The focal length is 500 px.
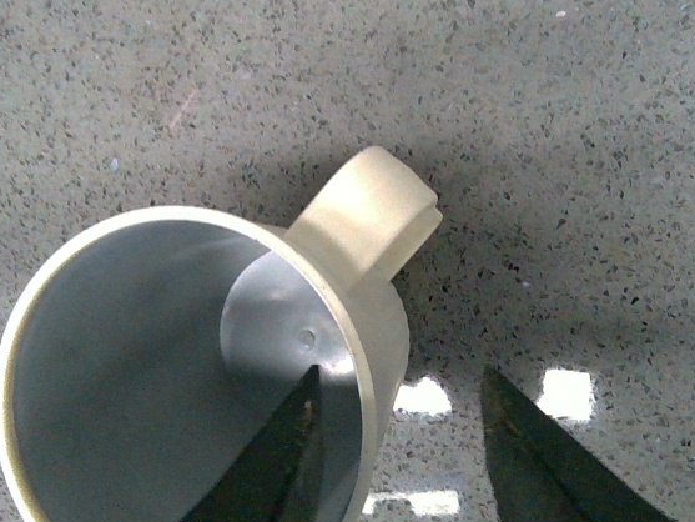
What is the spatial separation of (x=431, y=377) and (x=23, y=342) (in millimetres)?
127

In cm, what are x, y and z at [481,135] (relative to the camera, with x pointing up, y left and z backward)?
(4.4, -4.7, -17.4)

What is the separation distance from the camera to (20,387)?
10.6 centimetres

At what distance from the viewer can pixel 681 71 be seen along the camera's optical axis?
160mm

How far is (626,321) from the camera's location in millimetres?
165

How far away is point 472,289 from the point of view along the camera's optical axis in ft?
0.577

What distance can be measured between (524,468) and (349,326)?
36mm

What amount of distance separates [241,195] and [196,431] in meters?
0.089

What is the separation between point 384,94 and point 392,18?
0.028 meters

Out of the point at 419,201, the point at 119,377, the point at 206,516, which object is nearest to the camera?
the point at 206,516

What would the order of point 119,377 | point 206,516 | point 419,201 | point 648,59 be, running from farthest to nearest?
1. point 648,59
2. point 119,377
3. point 419,201
4. point 206,516

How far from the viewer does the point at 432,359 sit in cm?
17.9

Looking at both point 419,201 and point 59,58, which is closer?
point 419,201

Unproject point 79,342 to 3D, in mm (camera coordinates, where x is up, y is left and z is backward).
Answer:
(-20, 65, -119)

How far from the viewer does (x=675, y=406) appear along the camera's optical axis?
6.37 inches

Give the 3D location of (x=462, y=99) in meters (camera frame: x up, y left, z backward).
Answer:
(0.057, -0.041, -0.176)

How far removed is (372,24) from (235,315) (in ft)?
0.392

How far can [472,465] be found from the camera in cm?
17.7

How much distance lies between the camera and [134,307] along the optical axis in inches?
5.29

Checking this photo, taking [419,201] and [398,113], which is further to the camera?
[398,113]

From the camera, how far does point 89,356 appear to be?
123 mm

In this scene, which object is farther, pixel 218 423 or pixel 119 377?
pixel 218 423

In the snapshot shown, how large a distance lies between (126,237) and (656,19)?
0.576ft
